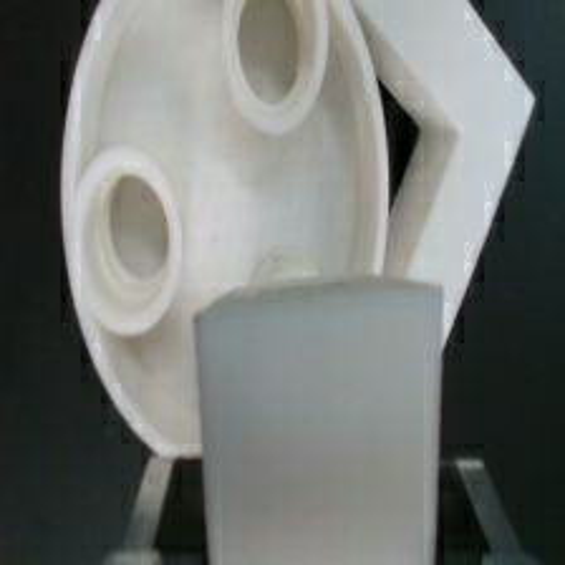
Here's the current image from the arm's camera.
The scene depth at the surface at x=291, y=472 is 2.6in.
Comparing how far the surface at x=228, y=276 and the leg block at pixel x=316, y=417 are from the camera, the farther is the surface at x=228, y=276.
As the crow flies, the leg block at pixel x=316, y=417 to the surface at x=253, y=515 is 0.6in.
The surface at x=447, y=112 appears at a camera distance of 5.1in.
The distance from the camera to the surface at x=399, y=477 is 2.7in.
The picture puts the surface at x=551, y=157 at a depth of 6.6in.
Of the surface at x=51, y=41 and the surface at x=253, y=515, the one sitting further away is the surface at x=51, y=41.
